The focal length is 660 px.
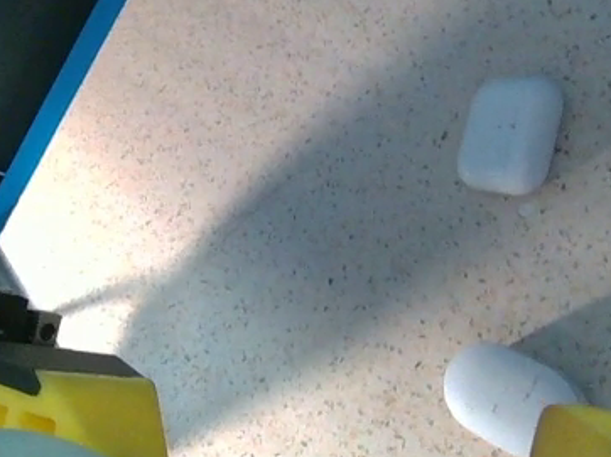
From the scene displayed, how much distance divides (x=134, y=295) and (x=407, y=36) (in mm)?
275

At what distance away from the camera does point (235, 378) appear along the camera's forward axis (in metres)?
0.421

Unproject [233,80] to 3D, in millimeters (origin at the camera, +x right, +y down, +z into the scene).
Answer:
(-55, -113, 497)

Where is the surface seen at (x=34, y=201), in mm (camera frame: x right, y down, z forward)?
(-271, -27, 635)

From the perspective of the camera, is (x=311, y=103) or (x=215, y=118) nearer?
(x=311, y=103)

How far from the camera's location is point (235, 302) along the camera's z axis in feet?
1.436

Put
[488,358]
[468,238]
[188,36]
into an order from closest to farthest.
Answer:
[488,358] < [468,238] < [188,36]

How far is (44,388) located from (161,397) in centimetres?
32.5

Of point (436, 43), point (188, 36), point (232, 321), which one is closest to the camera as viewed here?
point (436, 43)

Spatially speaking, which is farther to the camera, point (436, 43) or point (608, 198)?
point (436, 43)

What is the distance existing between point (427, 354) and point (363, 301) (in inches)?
1.92

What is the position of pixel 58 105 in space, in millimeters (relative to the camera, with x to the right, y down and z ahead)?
(-263, -131, 673)

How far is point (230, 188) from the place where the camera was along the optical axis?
18.46 inches

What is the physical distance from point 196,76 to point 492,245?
0.287 metres

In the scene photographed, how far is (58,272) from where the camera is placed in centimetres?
57.6

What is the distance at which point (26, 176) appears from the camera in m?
0.677

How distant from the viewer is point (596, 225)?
31.8cm

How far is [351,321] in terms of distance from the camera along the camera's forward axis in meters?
0.382

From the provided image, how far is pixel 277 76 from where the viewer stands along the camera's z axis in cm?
46.9

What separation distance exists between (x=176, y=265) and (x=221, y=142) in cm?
9.7

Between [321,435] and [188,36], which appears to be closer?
[321,435]

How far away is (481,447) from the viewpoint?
32.3 cm

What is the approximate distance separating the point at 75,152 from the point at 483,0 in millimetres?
398
